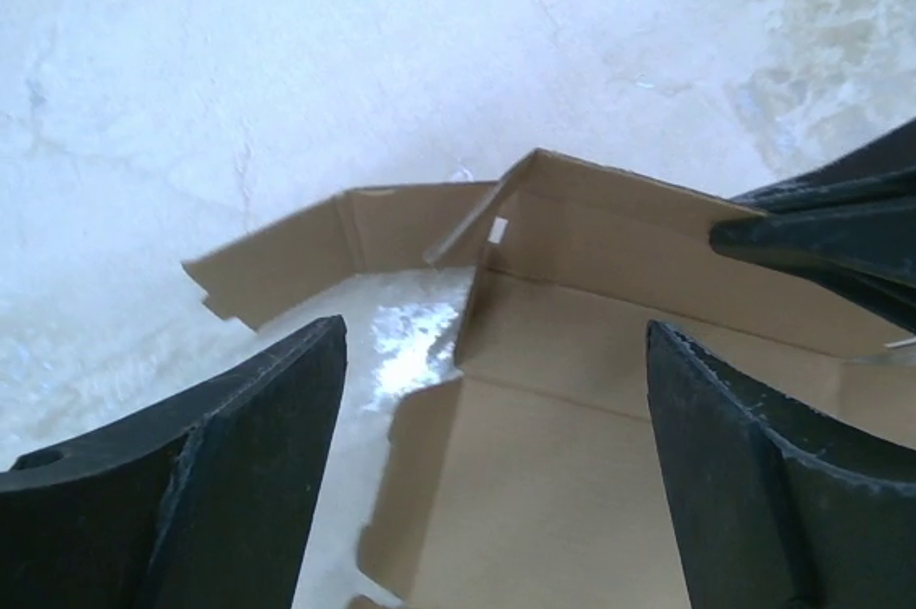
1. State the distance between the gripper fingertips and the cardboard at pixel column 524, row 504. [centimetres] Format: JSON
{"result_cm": 14}
